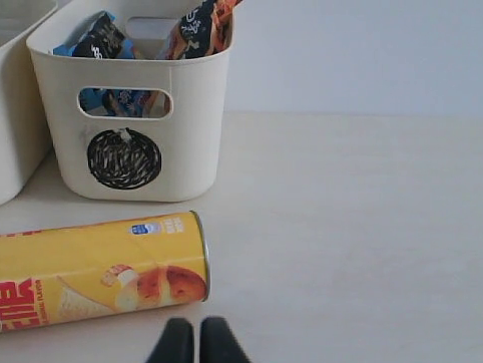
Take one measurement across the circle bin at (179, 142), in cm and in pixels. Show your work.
Real size ≈ 15.7 cm
Edge pixels: (43, 100), (223, 100)
Size in the image = 223 − 43 = 180 px
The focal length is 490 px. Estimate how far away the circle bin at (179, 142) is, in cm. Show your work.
Distance from the camera = focal length × real size ÷ size in the image = 490 × 15.7 ÷ 180 = 42.7 cm
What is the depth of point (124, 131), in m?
0.43
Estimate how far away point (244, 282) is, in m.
0.39
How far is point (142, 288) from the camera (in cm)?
33.3
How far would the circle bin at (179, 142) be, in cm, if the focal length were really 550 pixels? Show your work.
Distance from the camera = focal length × real size ÷ size in the image = 550 × 15.7 ÷ 180 = 48.0 cm
